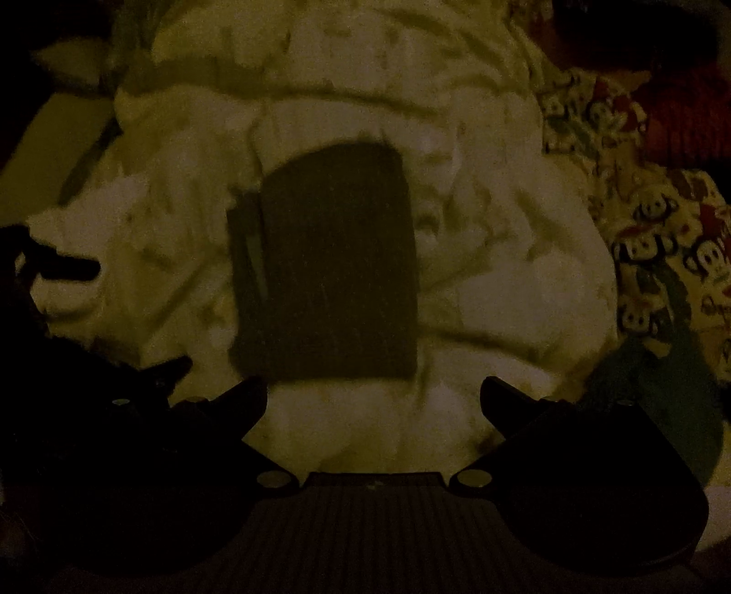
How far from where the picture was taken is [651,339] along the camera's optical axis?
0.263 metres

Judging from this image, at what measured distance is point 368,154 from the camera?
0.316 m

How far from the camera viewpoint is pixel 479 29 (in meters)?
0.374

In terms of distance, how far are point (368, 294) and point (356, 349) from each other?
0.047 metres

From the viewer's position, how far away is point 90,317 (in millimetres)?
263

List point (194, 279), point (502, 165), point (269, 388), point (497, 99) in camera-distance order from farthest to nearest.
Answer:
point (497, 99), point (502, 165), point (194, 279), point (269, 388)

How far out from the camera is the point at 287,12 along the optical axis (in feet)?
1.214

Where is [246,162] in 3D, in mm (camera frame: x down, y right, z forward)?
(-151, -139, 334)

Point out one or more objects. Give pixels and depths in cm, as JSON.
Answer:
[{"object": "quilt", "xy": [502, 283], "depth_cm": 30.9}, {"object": "monkey-print cloth", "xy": [657, 228], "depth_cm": 29.1}, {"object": "dark green cloth", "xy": [662, 398], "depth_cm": 17.3}]

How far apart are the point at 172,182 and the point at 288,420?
1.022 ft

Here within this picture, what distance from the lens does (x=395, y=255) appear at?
0.992 feet

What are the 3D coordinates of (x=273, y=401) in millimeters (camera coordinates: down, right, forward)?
(77, -78, 249)

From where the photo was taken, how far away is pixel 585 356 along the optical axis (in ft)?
0.956

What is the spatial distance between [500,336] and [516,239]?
0.339 feet

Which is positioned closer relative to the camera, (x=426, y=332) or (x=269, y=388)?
(x=269, y=388)

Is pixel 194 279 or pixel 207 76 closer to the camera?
pixel 194 279

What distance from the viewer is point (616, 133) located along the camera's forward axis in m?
0.362

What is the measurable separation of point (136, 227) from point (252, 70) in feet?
0.849
